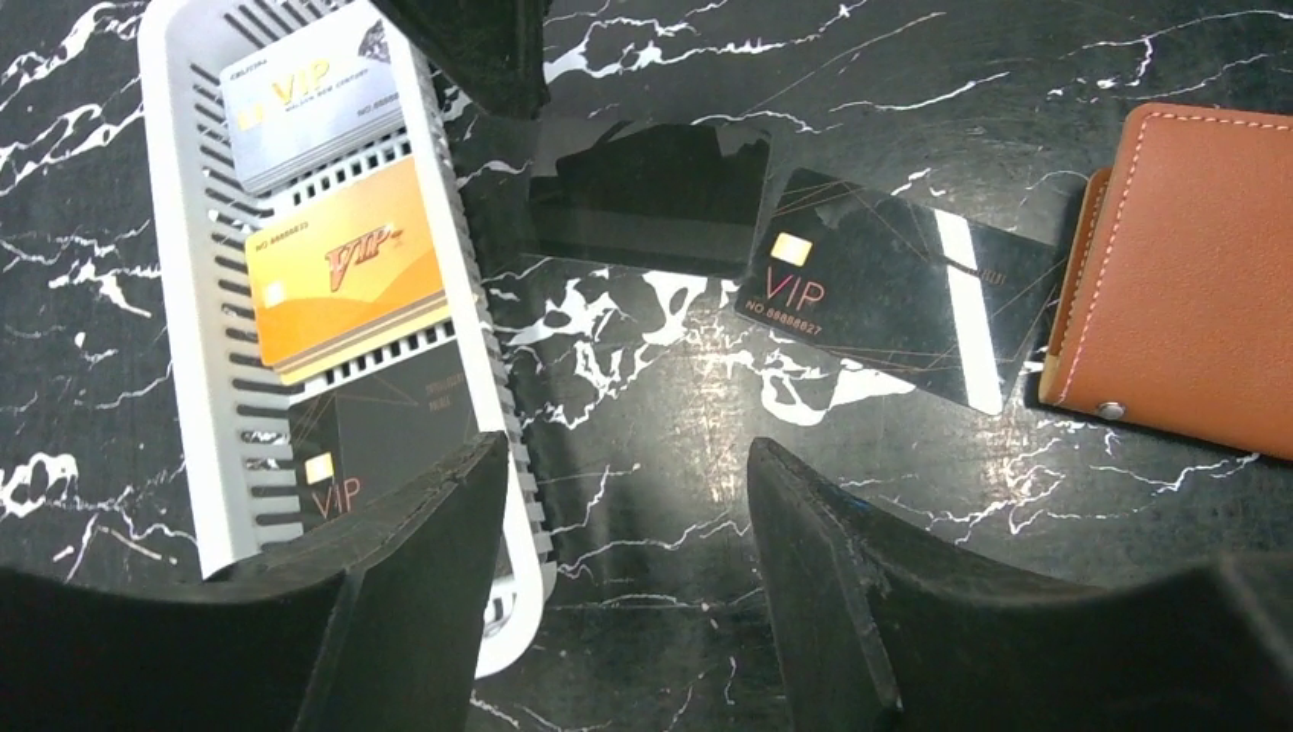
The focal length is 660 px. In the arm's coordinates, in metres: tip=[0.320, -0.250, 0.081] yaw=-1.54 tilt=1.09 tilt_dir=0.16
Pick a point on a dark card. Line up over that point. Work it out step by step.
Dark card: pixel (895, 282)
Going straight down, the gripper lands at: (677, 466)
Error right in the image ≈ 0.069 m
Error up in the image ≈ 0.056 m
Image right, in the arm's axes = (cos(yaw), sin(yaw)) = (cos(-1.54), sin(-1.54)) = (0.031, -1.000)
Image up, in the arm's axes = (-sin(yaw), cos(yaw)) = (1.000, 0.031)
Move = error right · image right + error up · image up = 0.069 · (0.031, -1.000) + 0.056 · (1.000, 0.031) = (0.058, -0.067) m
New position = tip + move = (0.320, -0.250) + (0.058, -0.067) = (0.378, -0.317) m
Distance to move = √(0.058² + (-0.067)²) = 0.089 m
Already lined up (within 0.02 m)? 0.089 ≥ 0.02, so no
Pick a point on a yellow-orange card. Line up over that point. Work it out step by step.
Yellow-orange card: pixel (343, 266)
Going straight down, the gripper lands at: (677, 466)
Error right in the image ≈ -0.118 m
Error up in the image ≈ 0.073 m
Image right, in the arm's axes = (cos(yaw), sin(yaw)) = (cos(-1.54), sin(-1.54)) = (0.031, -1.000)
Image up, in the arm's axes = (-sin(yaw), cos(yaw)) = (1.000, 0.031)
Move = error right · image right + error up · image up = -0.118 · (0.031, -1.000) + 0.073 · (1.000, 0.031) = (0.069, 0.120) m
New position = tip + move = (0.320, -0.250) + (0.069, 0.120) = (0.389, -0.130) m
Distance to move = √(0.069² + 0.120²) = 0.138 m
Already lined up (within 0.02 m)? 0.138 ≥ 0.02, so no
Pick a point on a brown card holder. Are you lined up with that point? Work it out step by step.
Brown card holder: pixel (1170, 351)
Going straight down, the gripper lands at: (677, 466)
Error right in the image ≈ 0.132 m
Error up in the image ≈ 0.026 m
Image right, in the arm's axes = (cos(yaw), sin(yaw)) = (cos(-1.54), sin(-1.54)) = (0.031, -1.000)
Image up, in the arm's axes = (-sin(yaw), cos(yaw)) = (1.000, 0.031)
Move = error right · image right + error up · image up = 0.132 · (0.031, -1.000) + 0.026 · (1.000, 0.031) = (0.030, -0.131) m
New position = tip + move = (0.320, -0.250) + (0.030, -0.131) = (0.350, -0.381) m
Distance to move = √(0.030² + (-0.131)²) = 0.134 m
Lined up (within 0.02 m)? 0.134 ≥ 0.02, so no
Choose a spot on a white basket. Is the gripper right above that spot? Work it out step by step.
White basket: pixel (200, 34)
Going straight down, the gripper lands at: (677, 466)
Error right in the image ≈ -0.185 m
Error up in the image ≈ 0.173 m
Image right, in the arm's axes = (cos(yaw), sin(yaw)) = (cos(-1.54), sin(-1.54)) = (0.031, -1.000)
Image up, in the arm's axes = (-sin(yaw), cos(yaw)) = (1.000, 0.031)
Move = error right · image right + error up · image up = -0.185 · (0.031, -1.000) + 0.173 · (1.000, 0.031) = (0.167, 0.190) m
New position = tip + move = (0.320, -0.250) + (0.167, 0.190) = (0.487, -0.060) m
Distance to move = √(0.167² + 0.190²) = 0.253 m
Lined up (within 0.02 m)? 0.253 ≥ 0.02, so no
